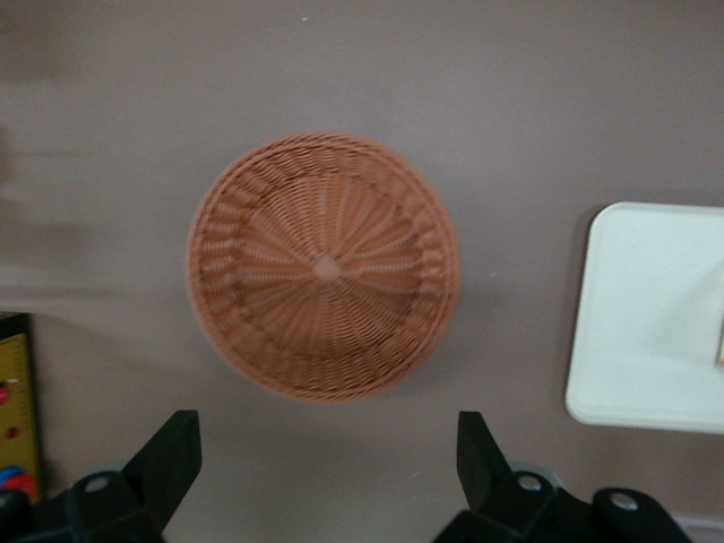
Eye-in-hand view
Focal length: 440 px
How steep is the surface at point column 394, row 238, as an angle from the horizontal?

About 7°.

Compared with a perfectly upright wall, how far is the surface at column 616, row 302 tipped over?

About 90°.

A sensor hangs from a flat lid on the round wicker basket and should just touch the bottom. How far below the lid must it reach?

About 4.7cm.

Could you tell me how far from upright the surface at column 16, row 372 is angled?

About 2°.

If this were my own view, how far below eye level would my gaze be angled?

About 81°.

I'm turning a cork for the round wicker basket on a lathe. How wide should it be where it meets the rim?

About 27.3cm.

